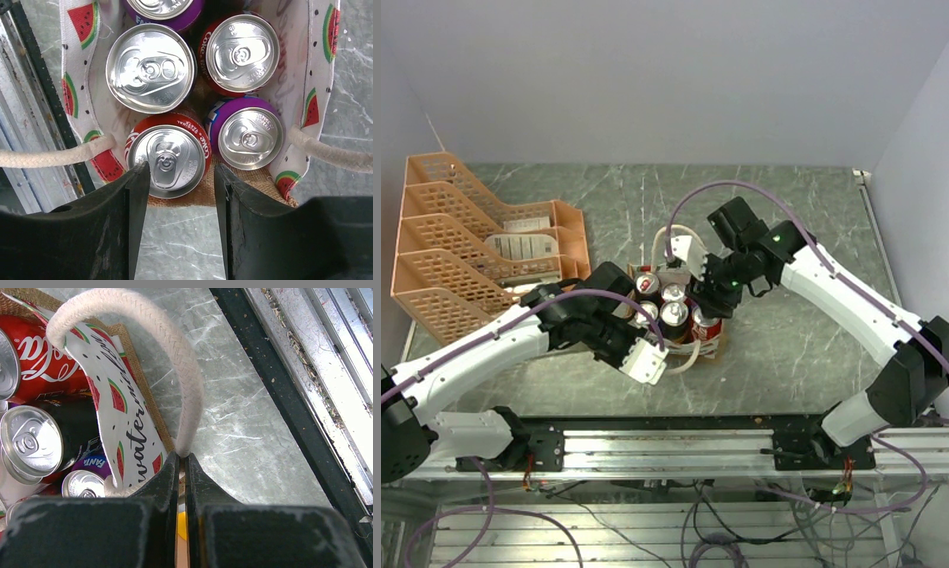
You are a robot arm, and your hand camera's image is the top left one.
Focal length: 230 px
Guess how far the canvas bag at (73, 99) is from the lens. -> From the lens, the canvas bag at (73, 99) is about 15.4 centimetres away.
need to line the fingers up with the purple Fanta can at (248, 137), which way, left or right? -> To grasp the purple Fanta can at (248, 137), the jaws have to slide right.
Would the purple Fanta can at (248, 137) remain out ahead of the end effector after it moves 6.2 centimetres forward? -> no
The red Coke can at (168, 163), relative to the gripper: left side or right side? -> Relative to the gripper, the red Coke can at (168, 163) is on the left.
